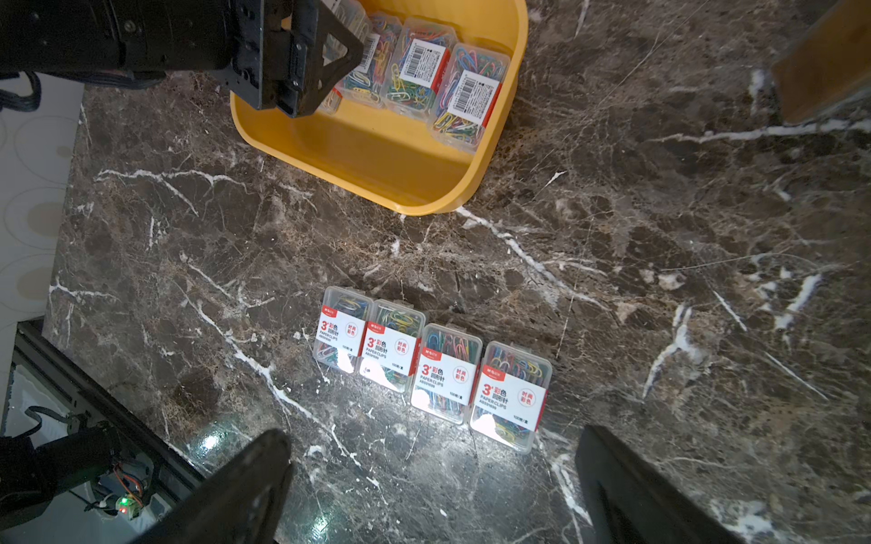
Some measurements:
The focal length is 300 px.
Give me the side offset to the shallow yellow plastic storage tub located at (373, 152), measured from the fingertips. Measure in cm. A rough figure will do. left by 6 centimetres
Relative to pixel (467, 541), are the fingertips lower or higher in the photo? higher
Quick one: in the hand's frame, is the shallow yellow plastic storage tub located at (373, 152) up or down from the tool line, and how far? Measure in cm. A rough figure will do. up by 5 centimetres
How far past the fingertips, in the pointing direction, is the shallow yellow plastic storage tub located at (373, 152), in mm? 251 millimetres
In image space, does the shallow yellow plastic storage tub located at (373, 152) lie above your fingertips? yes
